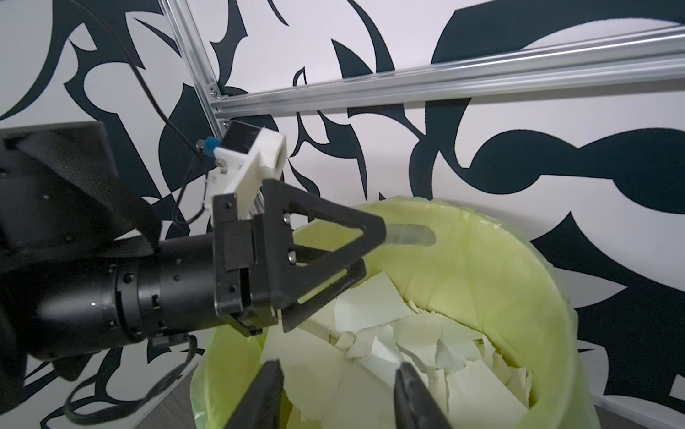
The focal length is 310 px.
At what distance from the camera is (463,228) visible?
0.31 m

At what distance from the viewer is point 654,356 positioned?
1.171 ft

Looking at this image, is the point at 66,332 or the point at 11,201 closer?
the point at 11,201

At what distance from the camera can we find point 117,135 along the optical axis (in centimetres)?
51.3

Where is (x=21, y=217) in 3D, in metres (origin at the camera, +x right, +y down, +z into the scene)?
(-0.141, 0.001, 0.137)

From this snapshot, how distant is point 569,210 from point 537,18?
191mm

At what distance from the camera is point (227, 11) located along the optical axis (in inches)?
19.34

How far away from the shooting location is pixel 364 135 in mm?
466

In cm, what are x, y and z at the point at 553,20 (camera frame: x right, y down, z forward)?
(18.8, -16.1, 26.3)

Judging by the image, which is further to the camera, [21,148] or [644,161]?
[644,161]

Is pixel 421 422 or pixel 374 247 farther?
pixel 374 247

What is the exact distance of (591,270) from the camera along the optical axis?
354mm

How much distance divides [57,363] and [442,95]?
37.0cm

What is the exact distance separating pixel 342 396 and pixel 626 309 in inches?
13.34

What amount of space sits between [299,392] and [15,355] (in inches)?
7.16

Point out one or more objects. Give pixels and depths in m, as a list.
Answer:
- takeout receipts (404, 341): 0.334 m
- green-lined bin (518, 264): 0.263 m

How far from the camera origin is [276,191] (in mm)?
170

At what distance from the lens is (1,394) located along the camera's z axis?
141 mm
